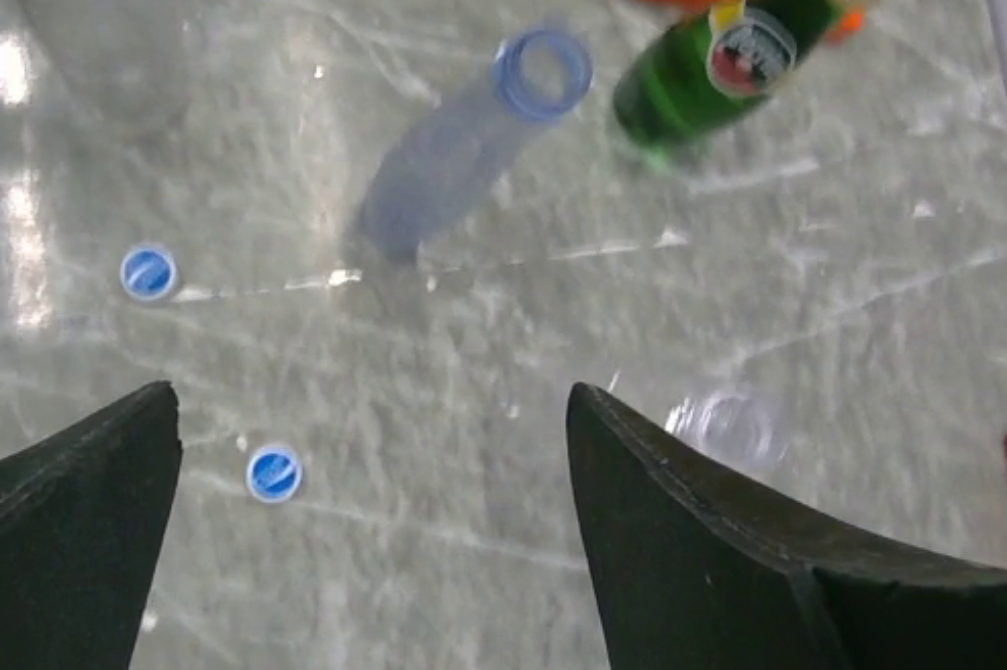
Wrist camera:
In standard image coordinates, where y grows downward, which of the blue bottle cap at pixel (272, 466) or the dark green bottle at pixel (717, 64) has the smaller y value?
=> the dark green bottle
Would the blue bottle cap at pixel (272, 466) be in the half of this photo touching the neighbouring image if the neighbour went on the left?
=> yes
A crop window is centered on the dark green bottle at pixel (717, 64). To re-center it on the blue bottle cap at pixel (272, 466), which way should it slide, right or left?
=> left
